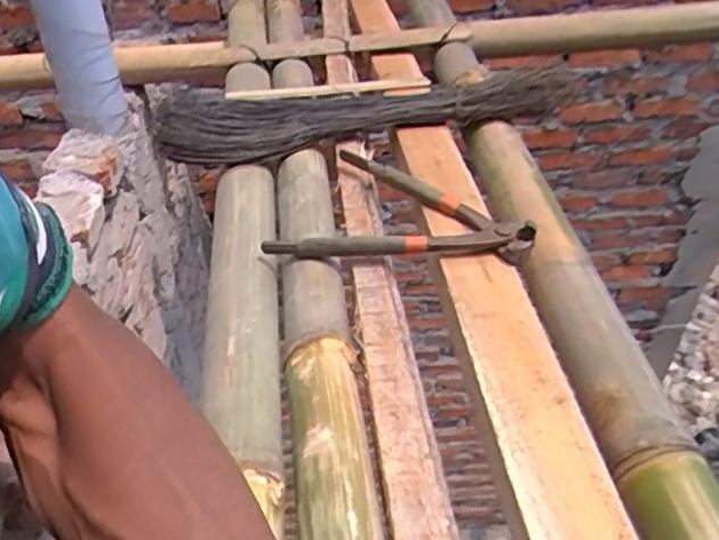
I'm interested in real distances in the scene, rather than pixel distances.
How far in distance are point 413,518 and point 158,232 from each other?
884mm

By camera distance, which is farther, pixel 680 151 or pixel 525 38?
pixel 680 151

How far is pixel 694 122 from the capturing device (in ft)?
4.902

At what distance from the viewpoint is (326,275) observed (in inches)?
20.60

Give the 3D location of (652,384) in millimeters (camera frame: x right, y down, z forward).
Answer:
(192, 75, 427)

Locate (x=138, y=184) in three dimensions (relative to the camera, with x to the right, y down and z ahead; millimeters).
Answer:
(-353, -136, 1040)

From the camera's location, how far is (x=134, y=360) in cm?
29.9

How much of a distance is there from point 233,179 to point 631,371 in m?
0.391

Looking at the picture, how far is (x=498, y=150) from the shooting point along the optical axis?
0.662 m

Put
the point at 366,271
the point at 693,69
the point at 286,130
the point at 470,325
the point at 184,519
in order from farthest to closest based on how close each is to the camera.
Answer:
the point at 693,69, the point at 286,130, the point at 366,271, the point at 470,325, the point at 184,519

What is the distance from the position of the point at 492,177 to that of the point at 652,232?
1213 mm

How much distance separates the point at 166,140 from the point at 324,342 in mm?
294

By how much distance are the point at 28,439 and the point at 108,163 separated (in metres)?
0.724

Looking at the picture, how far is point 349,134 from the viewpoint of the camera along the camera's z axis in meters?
0.677

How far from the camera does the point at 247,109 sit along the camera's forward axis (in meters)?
0.692

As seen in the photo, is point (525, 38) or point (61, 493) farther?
point (525, 38)

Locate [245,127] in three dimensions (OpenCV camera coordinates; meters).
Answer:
(-0.114, -0.142, 0.650)

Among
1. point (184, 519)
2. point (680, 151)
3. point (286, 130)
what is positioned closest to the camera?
point (184, 519)

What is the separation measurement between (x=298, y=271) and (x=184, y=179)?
3.353 ft

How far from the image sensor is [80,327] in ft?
0.949

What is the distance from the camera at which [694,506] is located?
1.211 feet

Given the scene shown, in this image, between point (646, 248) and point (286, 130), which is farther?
point (646, 248)

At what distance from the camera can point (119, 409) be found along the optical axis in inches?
10.93
